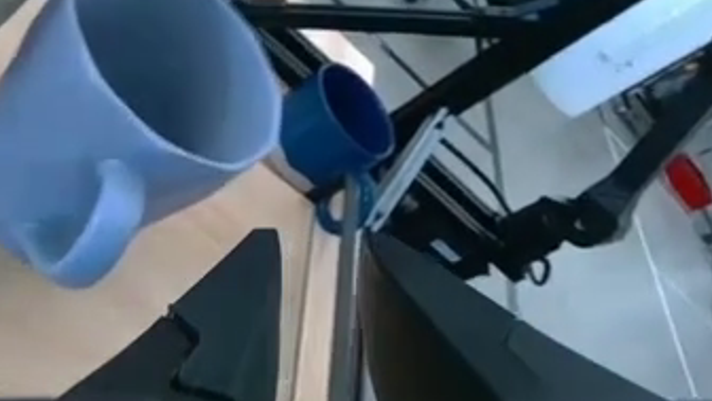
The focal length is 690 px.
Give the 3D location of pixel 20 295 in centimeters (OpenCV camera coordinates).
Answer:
(-12.4, 3.6, 24.3)

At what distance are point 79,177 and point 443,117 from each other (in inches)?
23.62

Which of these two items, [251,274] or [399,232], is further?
[399,232]

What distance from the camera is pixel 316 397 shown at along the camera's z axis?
0.346m

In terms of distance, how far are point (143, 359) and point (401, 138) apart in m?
0.728

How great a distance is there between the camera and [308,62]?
806mm

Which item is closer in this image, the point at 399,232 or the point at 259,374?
the point at 259,374

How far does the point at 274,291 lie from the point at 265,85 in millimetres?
178

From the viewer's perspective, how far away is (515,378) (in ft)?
0.216

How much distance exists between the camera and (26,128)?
20.5 centimetres

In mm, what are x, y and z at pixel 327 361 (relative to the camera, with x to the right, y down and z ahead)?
(-17, 83, 366)

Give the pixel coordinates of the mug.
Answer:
(132, 102)

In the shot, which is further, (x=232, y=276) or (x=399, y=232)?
(x=399, y=232)

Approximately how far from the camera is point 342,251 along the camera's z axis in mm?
413

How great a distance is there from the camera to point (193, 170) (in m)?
0.202

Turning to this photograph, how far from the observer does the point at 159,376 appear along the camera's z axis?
0.061 meters

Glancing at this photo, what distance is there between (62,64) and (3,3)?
1.11 inches

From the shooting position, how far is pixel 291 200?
40.9 cm
